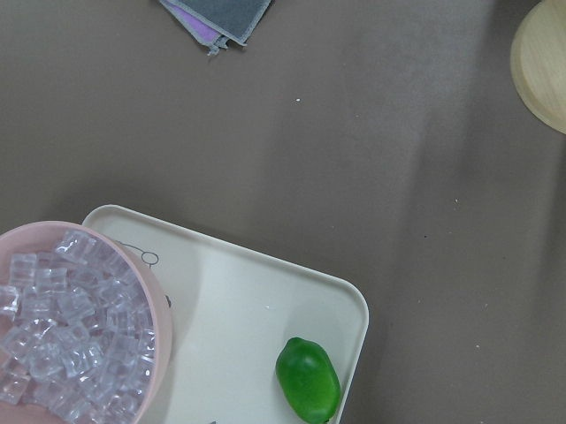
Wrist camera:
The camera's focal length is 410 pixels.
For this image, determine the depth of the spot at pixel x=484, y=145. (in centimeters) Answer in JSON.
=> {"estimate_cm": 37.7}
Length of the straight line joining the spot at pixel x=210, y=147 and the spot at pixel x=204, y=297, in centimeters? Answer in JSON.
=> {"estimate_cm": 15.3}
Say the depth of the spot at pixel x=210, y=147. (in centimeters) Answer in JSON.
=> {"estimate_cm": 42.5}
